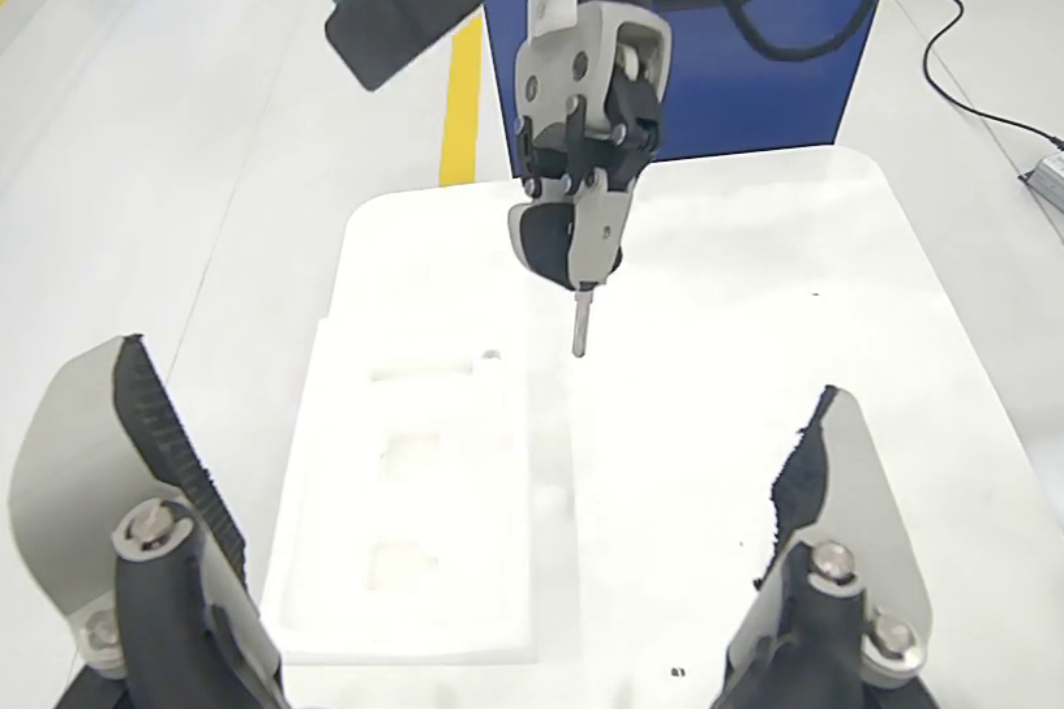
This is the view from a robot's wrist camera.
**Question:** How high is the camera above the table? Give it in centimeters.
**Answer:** 47.9

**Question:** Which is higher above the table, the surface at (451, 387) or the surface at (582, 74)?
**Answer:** surface at (582, 74)

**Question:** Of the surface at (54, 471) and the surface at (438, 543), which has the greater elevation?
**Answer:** surface at (54, 471)

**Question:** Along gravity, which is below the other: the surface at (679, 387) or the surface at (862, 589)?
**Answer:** surface at (679, 387)

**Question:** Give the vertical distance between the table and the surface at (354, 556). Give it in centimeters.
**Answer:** 3.2

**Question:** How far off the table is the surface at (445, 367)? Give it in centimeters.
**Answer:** 3.0

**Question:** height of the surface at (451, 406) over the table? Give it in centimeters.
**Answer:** 3.2

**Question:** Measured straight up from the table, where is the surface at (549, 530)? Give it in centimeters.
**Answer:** 0.0

